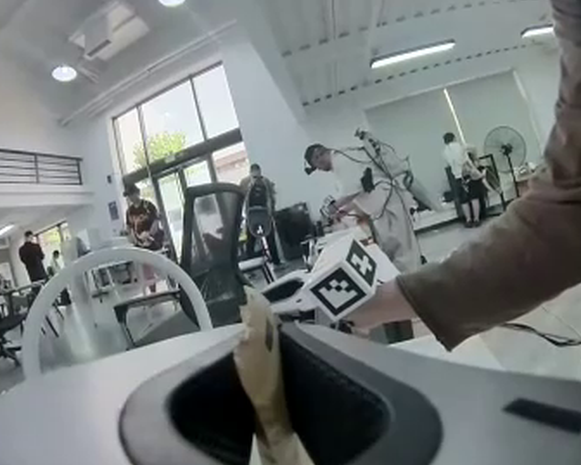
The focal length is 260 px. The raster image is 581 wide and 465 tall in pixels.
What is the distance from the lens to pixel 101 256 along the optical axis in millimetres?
220

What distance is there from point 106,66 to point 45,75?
5.151 feet

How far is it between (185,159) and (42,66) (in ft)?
14.00

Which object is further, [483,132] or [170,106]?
[170,106]

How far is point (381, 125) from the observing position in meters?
4.50

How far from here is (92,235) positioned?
574.8cm

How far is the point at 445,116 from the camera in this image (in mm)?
4277

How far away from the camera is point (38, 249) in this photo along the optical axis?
398.2 centimetres

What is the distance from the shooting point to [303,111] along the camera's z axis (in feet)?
14.51

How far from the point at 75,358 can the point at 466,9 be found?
6263mm

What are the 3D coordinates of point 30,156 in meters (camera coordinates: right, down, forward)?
(-6.039, -1.602, 4.216)

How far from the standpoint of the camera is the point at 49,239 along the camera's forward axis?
5.17m

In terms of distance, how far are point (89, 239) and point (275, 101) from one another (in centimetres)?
579.7

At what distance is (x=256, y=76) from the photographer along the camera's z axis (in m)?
4.62

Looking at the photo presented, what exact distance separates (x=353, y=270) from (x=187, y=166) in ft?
19.04

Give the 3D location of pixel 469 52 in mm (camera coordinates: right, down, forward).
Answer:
(3419, -3202, 3680)

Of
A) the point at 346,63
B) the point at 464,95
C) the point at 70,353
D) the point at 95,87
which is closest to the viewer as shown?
the point at 70,353

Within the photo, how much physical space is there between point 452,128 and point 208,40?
525.2cm

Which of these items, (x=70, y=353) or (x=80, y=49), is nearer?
(x=70, y=353)

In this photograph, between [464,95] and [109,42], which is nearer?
[109,42]

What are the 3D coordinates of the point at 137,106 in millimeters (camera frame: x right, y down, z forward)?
(-3787, -3081, 5335)

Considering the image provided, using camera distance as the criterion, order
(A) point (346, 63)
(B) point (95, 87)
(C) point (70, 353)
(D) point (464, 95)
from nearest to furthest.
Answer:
1. (C) point (70, 353)
2. (A) point (346, 63)
3. (D) point (464, 95)
4. (B) point (95, 87)

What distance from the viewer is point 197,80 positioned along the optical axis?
196.21 inches
